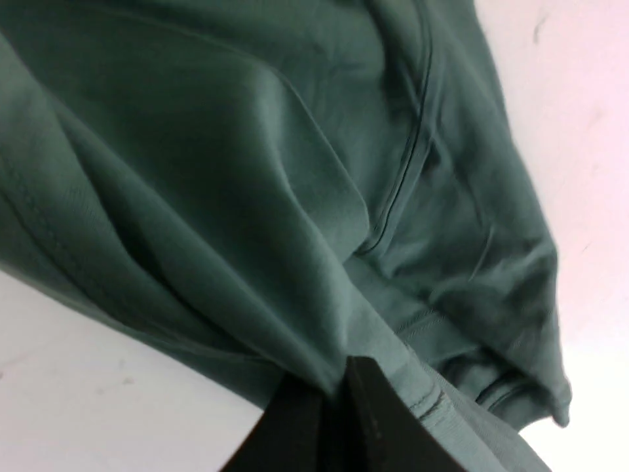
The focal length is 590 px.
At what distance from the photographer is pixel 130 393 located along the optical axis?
0.922 feet

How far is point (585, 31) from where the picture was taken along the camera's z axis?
1.091 ft

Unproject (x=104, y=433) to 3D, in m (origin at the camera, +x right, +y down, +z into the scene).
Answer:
(-0.098, 0.093, 0.278)

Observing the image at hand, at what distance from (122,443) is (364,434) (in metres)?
0.229

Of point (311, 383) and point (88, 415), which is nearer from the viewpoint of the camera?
point (311, 383)

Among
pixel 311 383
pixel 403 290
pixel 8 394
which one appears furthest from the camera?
pixel 403 290

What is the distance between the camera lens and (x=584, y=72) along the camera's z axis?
1.100 ft

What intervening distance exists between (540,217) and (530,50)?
9.1cm

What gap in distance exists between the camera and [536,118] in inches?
12.97

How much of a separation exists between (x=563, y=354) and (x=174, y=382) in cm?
22.3

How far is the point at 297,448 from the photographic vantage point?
0.081 meters

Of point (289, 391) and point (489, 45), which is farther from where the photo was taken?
point (489, 45)

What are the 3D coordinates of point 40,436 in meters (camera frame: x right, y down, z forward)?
(-0.123, 0.090, 0.268)

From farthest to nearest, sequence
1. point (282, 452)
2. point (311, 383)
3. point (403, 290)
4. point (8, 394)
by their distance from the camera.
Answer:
point (403, 290) > point (8, 394) > point (311, 383) > point (282, 452)

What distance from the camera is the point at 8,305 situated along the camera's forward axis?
0.263 meters

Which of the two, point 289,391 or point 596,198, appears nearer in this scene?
point 289,391

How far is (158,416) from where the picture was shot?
0.286 m

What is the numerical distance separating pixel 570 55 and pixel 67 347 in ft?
0.988

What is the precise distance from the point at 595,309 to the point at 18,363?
1.025ft

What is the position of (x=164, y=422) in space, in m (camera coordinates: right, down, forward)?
(-0.073, 0.090, 0.287)

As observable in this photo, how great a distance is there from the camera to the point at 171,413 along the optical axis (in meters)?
0.288

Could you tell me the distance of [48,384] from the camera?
26.9cm

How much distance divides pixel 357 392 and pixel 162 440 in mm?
219
